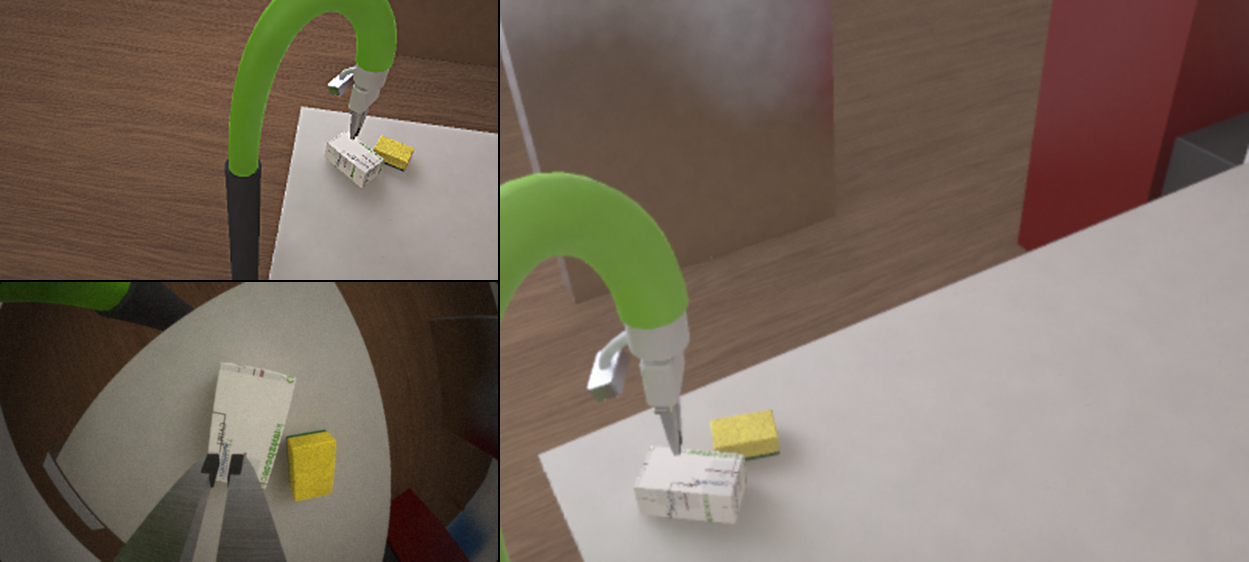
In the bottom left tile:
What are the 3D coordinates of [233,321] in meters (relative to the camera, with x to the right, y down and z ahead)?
(-0.018, -0.116, 0.182)

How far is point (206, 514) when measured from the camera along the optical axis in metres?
0.280

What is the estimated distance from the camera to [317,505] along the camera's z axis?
0.884 ft

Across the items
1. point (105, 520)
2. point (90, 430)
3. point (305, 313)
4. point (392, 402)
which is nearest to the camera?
point (305, 313)

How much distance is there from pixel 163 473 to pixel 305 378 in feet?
0.825

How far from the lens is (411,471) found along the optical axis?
0.983 m

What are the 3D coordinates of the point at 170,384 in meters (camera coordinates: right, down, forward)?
(-0.099, -0.048, 0.207)

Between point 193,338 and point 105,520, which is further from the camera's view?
point 105,520

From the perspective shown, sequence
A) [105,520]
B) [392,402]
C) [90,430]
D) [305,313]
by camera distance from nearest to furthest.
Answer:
[305,313], [90,430], [105,520], [392,402]

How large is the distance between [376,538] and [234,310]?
606 millimetres

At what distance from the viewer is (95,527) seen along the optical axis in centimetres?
95.5

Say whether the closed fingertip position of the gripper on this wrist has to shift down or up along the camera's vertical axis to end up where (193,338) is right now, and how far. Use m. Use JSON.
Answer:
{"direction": "up", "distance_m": 0.124}

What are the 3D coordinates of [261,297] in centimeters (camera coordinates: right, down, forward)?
(1.4, -14.6, 17.0)

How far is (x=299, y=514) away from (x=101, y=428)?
1.249 ft

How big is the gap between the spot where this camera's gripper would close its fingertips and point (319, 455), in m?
0.129

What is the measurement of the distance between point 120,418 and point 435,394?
167.7 cm

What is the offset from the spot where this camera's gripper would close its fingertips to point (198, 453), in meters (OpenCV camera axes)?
(-0.056, 0.021, 0.125)

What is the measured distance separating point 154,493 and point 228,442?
209mm

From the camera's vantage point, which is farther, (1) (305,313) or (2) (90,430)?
(2) (90,430)

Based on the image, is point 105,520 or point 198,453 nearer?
point 198,453

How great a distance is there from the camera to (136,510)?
0.957 ft

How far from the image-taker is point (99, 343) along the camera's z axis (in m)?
0.722

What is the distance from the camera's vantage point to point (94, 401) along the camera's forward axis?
0.215m

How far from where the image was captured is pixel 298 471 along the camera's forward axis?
0.202m

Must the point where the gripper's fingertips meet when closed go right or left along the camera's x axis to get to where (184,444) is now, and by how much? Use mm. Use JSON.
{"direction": "left", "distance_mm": 74}

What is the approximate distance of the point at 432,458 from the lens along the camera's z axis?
948mm

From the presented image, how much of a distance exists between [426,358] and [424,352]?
0.046m
